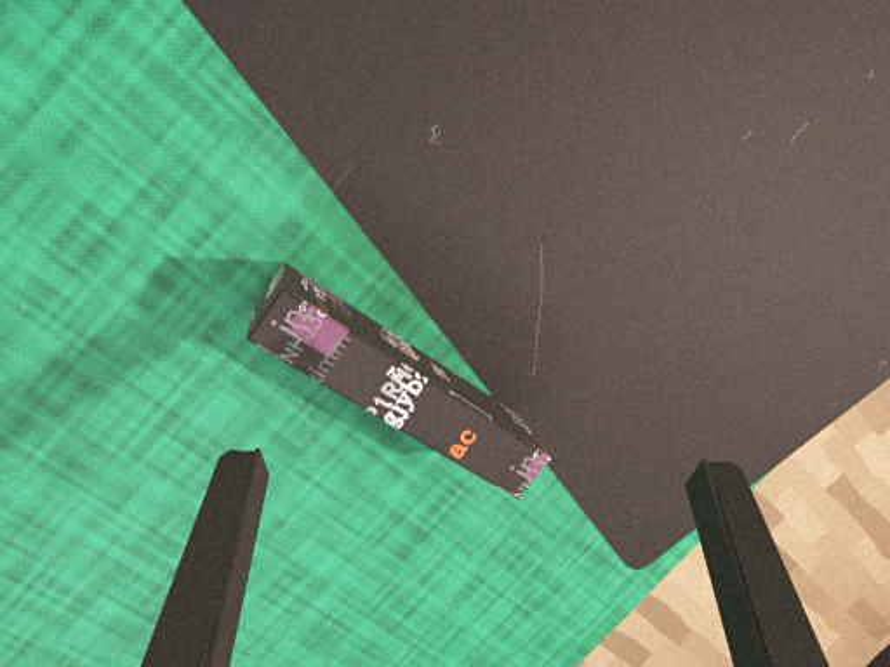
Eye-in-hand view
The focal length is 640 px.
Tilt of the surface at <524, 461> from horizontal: 0°
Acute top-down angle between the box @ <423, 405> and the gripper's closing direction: 35°
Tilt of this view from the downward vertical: 21°
